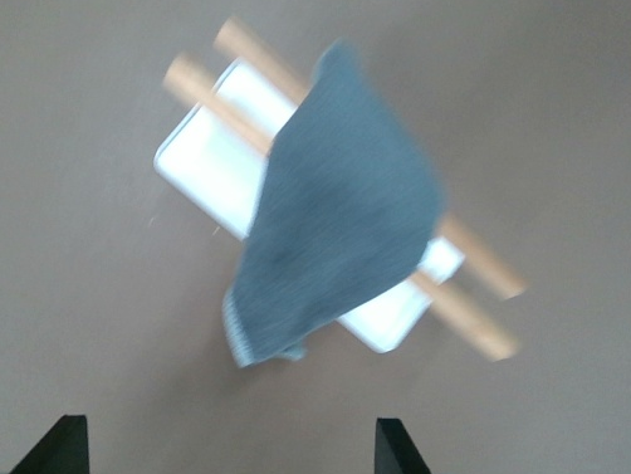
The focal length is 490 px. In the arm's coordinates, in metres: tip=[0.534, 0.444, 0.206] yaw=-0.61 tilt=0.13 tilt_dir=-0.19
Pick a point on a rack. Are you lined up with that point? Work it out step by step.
Rack: pixel (205, 150)
Going straight down, the gripper lands at: (221, 314)
Gap right in the image ≈ -0.010 m
Gap up in the image ≈ 0.126 m
Image right, in the arm's axes = (cos(yaw), sin(yaw)) = (cos(-0.61), sin(-0.61)) = (0.820, -0.573)
Image up, in the arm's axes = (-sin(yaw), cos(yaw)) = (0.573, 0.820)
Move = gap right × image right + gap up × image up = -0.010 × (0.820, -0.573) + 0.126 × (0.573, 0.820) = (0.064, 0.109) m
Target = tip + move = (0.534, 0.444) + (0.064, 0.109) = (0.598, 0.553) m
Distance to move = √(0.064² + 0.109²) = 0.126 m
Lined up (within 0.02 m)? 0.126 ≥ 0.02, so no
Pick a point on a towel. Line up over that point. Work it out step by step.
Towel: pixel (343, 205)
Going straight down, the gripper lands at: (221, 314)
Gap right in the image ≈ 0.056 m
Gap up in the image ≈ 0.077 m
Image right, in the arm's axes = (cos(yaw), sin(yaw)) = (cos(-0.61), sin(-0.61)) = (0.820, -0.573)
Image up, in the arm's axes = (-sin(yaw), cos(yaw)) = (0.573, 0.820)
Move = gap right × image right + gap up × image up = 0.056 × (0.820, -0.573) + 0.077 × (0.573, 0.820) = (0.090, 0.031) m
Target = tip + move = (0.534, 0.444) + (0.090, 0.031) = (0.624, 0.475) m
Distance to move = √(0.090² + 0.031²) = 0.095 m
Already lined up (within 0.02 m)? 0.095 ≥ 0.02, so no
